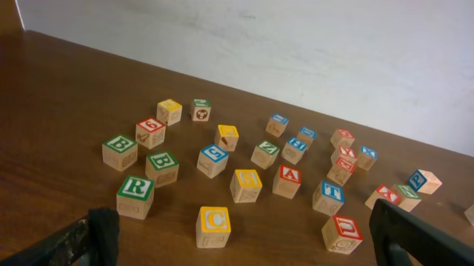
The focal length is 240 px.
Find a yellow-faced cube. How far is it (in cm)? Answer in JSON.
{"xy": [170, 108], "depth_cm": 39.8}
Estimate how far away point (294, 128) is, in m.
0.520
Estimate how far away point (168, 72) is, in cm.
58.3
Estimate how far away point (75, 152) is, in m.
0.308
